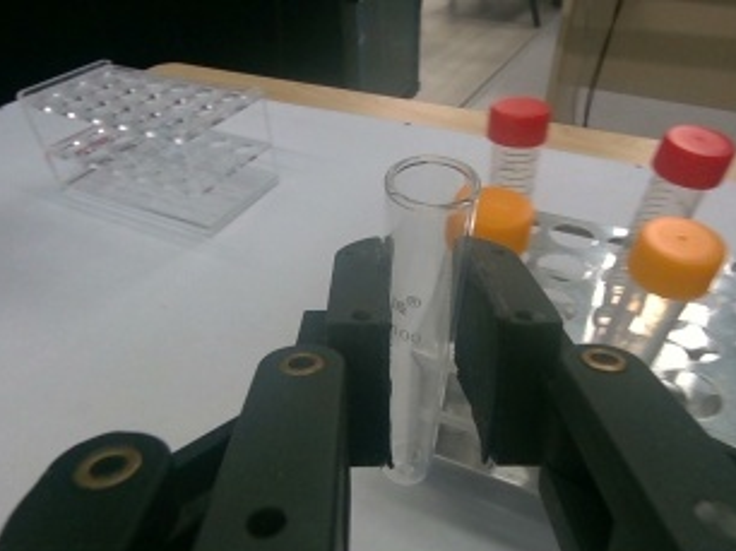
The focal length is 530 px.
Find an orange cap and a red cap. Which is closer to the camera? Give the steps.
Orange cap: at (677, 258), depth ≈ 12.3 cm
Red cap: at (693, 155), depth ≈ 15.0 cm
Compare the depths: 12.3 < 15.0
Closer to the camera: orange cap
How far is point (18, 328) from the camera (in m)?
0.29
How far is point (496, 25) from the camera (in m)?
3.18
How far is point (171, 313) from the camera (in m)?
0.30
